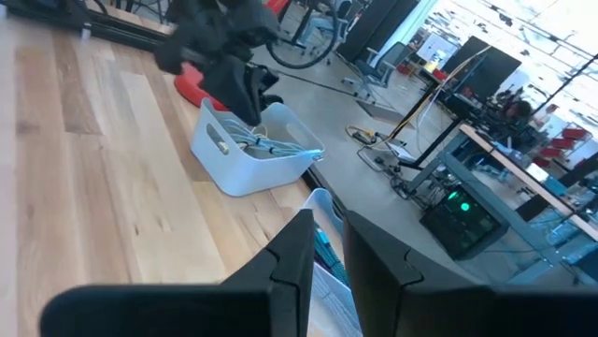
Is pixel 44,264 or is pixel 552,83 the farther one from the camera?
pixel 552,83
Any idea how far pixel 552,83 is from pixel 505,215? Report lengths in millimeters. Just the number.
2477
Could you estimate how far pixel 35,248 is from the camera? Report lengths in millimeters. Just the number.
264
